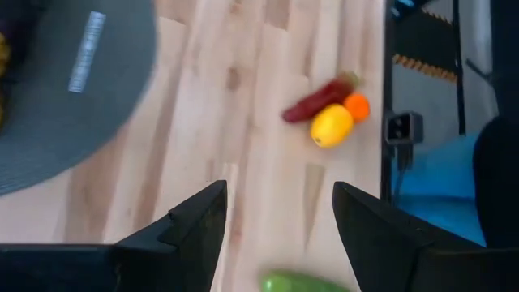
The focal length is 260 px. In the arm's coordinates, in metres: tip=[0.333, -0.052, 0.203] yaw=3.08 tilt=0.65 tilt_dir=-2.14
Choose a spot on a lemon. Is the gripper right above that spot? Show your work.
Lemon: at (332, 125)
Where the gripper would land: (207, 199)
Offset right in the picture ≈ 0.148 m
Offset up in the picture ≈ 0.094 m
Picture right, in the arm's axes = (cos(yaw), sin(yaw)) = (cos(3.08), sin(3.08)) = (-0.998, 0.062)
Picture up, in the arm's axes = (-sin(yaw), cos(yaw)) = (-0.062, -0.998)
Move = offset right * picture right + offset up * picture up = 0.148 * (-0.998, 0.062) + 0.094 * (-0.062, -0.998) = (-0.154, -0.085) m
New position = tip + move = (0.333, -0.052) + (-0.154, -0.085) = (0.179, -0.137) m
Distance to move = sqrt((-0.154)^2 + (-0.085)^2) = 0.176 m
Lined up (within 0.02 m)? 0.176 >= 0.02, so no
